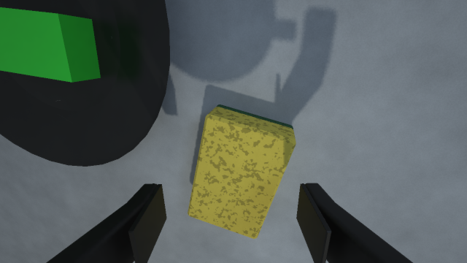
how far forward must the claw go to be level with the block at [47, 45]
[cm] 5.8
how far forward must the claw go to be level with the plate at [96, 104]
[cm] 8.6
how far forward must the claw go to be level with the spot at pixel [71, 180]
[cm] 10.9
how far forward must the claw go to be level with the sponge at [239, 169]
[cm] 3.5
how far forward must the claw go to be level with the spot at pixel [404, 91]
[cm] 4.2
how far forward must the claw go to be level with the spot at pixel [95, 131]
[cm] 8.1
